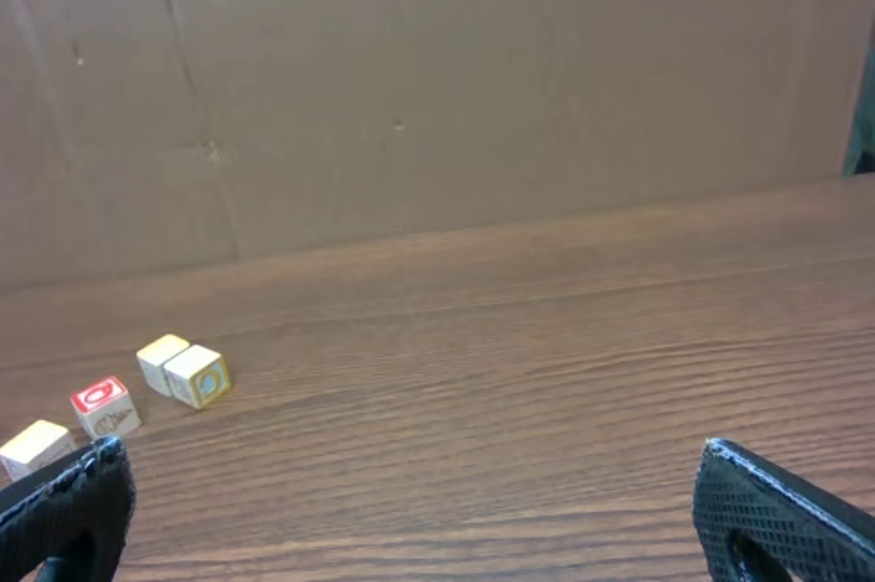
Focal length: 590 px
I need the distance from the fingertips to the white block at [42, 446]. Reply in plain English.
Straight-line range from the fingertips to the white block at [42, 446]: 34.9 centimeters.

